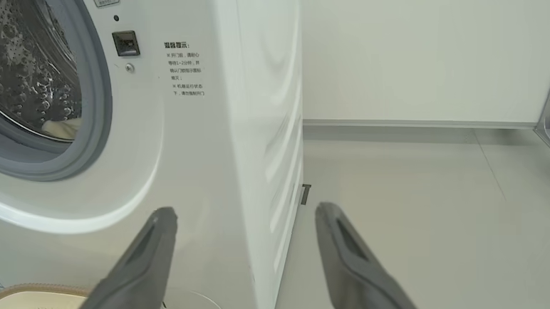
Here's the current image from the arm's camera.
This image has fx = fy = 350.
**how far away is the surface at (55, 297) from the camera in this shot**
I'd estimate 0.496 m.

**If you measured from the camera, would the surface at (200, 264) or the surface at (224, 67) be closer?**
The closer one is the surface at (224, 67).

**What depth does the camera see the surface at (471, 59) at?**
The depth is 0.893 m.

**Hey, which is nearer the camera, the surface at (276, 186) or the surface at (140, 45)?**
Looks like the surface at (140, 45).

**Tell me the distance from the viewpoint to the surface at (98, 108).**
Somewhere near 0.356 m.

